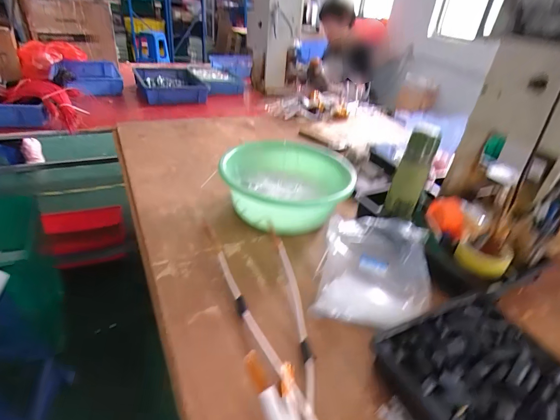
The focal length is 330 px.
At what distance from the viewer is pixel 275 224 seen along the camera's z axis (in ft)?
2.339

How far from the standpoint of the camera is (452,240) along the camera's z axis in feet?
2.372

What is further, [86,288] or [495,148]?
[86,288]

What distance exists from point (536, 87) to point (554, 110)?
0.064 metres

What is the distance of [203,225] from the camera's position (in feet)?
2.365

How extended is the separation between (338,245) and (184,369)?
34.7cm

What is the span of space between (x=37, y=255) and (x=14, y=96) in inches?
26.05

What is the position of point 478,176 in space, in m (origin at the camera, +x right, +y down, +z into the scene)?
(0.587, -0.100, 0.976)

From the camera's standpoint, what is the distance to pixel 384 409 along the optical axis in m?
0.438

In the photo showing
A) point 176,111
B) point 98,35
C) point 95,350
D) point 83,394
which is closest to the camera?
point 83,394

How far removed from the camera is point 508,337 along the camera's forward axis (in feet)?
1.601

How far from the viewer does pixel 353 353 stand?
0.516m

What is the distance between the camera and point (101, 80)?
1.545m

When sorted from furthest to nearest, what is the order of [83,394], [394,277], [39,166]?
1. [39,166]
2. [83,394]
3. [394,277]

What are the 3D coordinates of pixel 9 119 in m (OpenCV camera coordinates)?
(-0.892, -0.300, 1.089)

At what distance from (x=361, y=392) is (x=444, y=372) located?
11.6cm

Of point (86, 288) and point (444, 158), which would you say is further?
point (86, 288)

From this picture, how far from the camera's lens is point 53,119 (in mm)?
1093

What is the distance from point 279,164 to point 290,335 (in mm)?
456

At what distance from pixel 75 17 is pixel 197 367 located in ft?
5.648

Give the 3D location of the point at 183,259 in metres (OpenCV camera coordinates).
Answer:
(-0.192, 0.098, 0.655)

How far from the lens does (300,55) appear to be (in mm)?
2276

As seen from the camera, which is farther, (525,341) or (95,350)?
(95,350)
